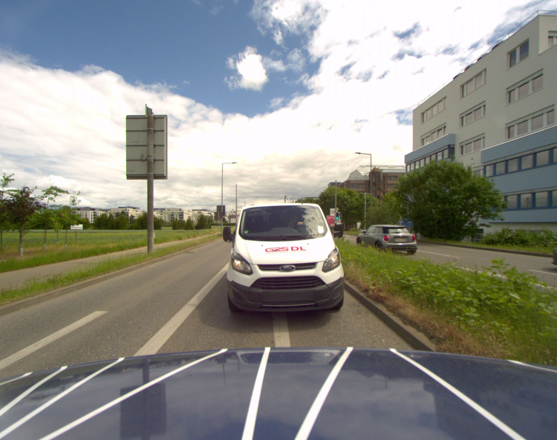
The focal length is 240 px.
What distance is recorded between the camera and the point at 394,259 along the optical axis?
800 cm

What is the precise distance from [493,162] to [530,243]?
46.2 ft

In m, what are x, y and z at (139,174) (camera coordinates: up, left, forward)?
(2.40, 7.50, 12.74)

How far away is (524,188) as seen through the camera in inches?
937

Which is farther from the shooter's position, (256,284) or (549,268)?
(549,268)

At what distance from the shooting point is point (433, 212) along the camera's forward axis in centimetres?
1764

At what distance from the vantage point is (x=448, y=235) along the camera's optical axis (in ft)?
58.8

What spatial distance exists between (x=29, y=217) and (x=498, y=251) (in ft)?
93.8

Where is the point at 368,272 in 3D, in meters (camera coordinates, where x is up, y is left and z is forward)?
(-1.33, -2.24, 6.20)

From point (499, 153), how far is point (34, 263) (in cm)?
3948

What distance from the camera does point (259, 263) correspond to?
3.55 m

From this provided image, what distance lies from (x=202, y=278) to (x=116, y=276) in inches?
107

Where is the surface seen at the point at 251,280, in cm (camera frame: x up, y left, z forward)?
(-86, 41, 343)

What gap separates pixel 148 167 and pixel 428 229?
19.2 m

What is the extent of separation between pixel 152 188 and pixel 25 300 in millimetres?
8628

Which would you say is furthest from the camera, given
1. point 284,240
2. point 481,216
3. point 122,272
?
point 481,216

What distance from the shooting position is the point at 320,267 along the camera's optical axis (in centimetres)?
353

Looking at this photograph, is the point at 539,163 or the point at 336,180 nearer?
the point at 539,163

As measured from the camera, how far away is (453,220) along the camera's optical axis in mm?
17000

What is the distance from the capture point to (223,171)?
34.0 meters

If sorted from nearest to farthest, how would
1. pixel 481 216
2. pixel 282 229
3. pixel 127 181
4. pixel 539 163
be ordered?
pixel 282 229, pixel 127 181, pixel 481 216, pixel 539 163

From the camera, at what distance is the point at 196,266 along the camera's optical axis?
962 centimetres
